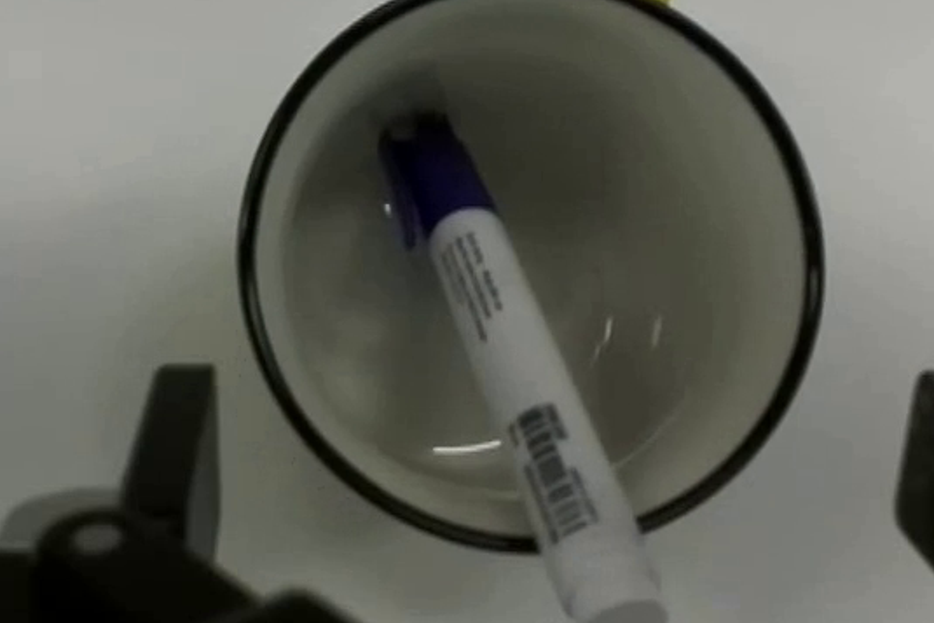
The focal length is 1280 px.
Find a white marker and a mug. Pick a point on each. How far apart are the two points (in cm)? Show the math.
White marker: pixel (573, 492), depth ≈ 18.9 cm
Mug: pixel (620, 126), depth ≈ 24.3 cm
Difference in the image plane ≈ 6.3 cm
Depth difference = 24.3 − 18.9 = 5.4 cm
Distance = √(difference in the image plane² + depth difference²) = √(6.3² + 5.4²) = 8.3 cm
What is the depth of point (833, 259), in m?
0.303
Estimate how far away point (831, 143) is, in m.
0.307
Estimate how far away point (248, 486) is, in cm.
28.5
